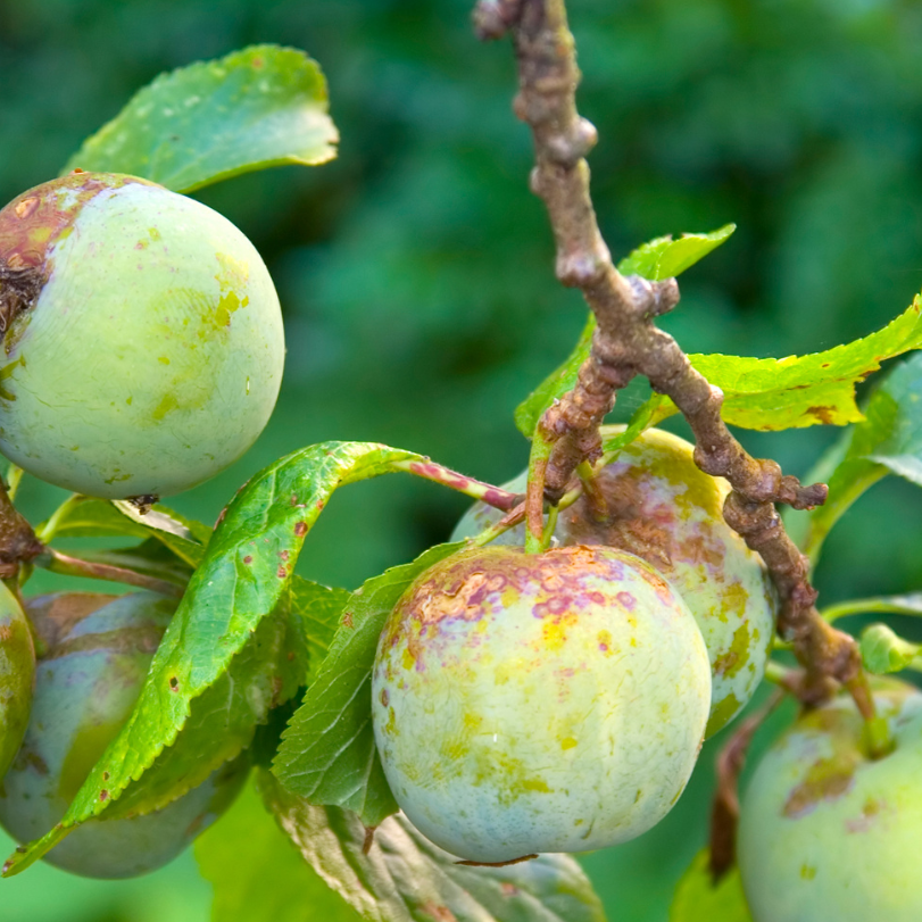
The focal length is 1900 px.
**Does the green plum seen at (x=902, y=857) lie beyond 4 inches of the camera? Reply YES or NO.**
YES.

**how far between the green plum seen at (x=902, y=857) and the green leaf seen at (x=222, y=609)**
Roughly 3.5 inches.

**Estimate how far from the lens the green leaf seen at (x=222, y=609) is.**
About 7.5 inches.

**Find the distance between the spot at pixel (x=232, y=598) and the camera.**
The spot at pixel (x=232, y=598) sits about 7.6 inches away.

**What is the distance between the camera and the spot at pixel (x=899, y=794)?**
I'd estimate 9.2 inches.

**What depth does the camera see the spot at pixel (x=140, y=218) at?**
Depth: 7.7 inches.

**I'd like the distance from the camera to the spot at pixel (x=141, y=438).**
I'd say 7.8 inches.

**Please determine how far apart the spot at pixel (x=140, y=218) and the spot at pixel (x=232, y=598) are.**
They're about 1.6 inches apart.

